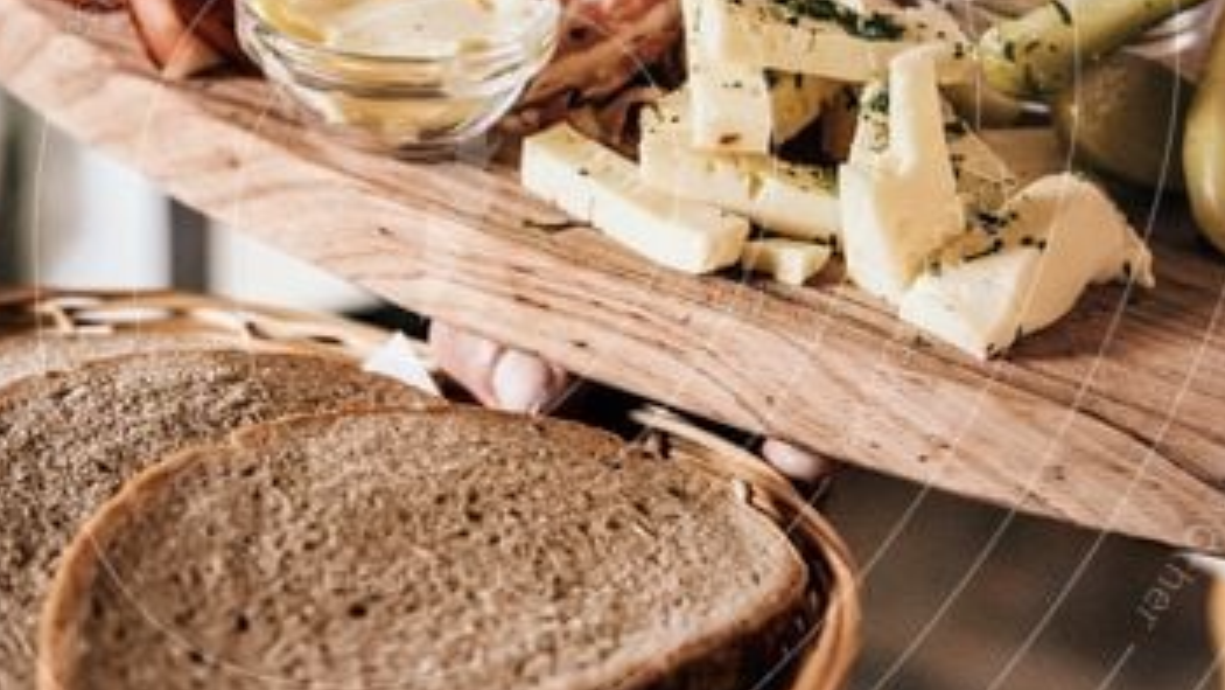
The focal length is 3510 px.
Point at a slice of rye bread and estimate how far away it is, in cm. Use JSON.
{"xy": [390, 642], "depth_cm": 61.2}
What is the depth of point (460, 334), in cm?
71.0
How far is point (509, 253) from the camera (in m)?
0.693
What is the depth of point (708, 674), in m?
0.607
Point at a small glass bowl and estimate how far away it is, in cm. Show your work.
Position in the image: (397, 78)
Edges: (232, 15), (530, 78)
Span in the image = sqrt((530 - 232)^2 + (78 - 15)^2) = 305 px
Physical span ≈ 6.2 cm
Distance = focal length * physical span / span in the image = 3510 * 6.2 / 305 = 71.4 cm
